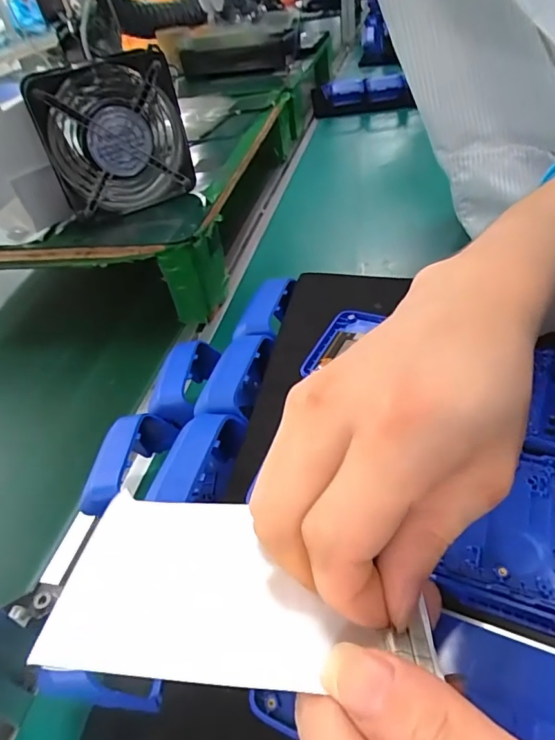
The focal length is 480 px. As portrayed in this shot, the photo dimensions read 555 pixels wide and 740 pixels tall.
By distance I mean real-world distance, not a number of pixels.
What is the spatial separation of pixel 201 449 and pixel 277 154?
2.572 ft

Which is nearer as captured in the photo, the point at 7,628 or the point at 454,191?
the point at 7,628

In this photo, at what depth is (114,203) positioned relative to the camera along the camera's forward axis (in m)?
0.555

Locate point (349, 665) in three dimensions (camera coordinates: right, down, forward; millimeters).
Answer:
(20, 83, 135)

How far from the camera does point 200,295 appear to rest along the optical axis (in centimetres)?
54.1

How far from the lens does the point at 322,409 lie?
0.147 meters

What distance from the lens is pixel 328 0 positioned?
81.33 inches

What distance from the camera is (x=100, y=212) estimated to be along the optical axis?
55.3 centimetres

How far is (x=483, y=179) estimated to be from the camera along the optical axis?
0.532m

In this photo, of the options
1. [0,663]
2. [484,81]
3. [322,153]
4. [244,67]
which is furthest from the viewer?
[244,67]

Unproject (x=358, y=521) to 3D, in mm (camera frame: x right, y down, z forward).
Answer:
(22, 41, 131)

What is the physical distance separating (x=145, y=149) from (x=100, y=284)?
0.180 metres

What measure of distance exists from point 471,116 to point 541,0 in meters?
0.147

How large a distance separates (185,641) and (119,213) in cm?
52.2

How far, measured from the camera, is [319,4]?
201.7 cm

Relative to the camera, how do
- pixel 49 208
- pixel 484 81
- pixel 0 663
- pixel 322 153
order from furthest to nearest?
pixel 322 153
pixel 49 208
pixel 484 81
pixel 0 663

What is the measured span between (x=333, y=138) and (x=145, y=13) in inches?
21.64

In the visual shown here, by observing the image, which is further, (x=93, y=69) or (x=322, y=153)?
(x=322, y=153)

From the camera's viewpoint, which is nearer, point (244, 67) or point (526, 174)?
point (526, 174)

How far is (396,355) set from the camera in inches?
6.12

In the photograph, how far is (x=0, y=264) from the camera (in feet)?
1.795

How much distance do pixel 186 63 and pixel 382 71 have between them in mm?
656

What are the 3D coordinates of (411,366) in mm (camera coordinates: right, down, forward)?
(41, -1, 146)
